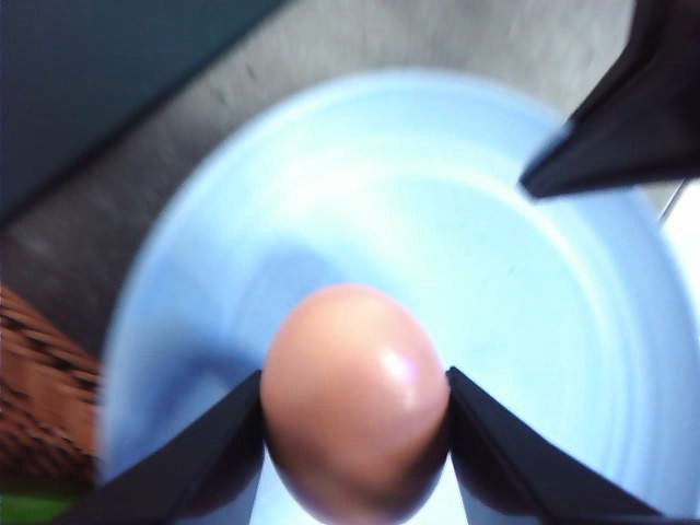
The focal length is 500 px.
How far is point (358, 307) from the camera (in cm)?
10.4
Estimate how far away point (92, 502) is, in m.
0.071
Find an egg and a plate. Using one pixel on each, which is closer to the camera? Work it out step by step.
Egg: pixel (356, 391), depth: about 9.2 cm
Plate: pixel (375, 179), depth: about 18.9 cm
Compare the depths: 9.2 < 18.9
Answer: egg
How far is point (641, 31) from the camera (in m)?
0.147
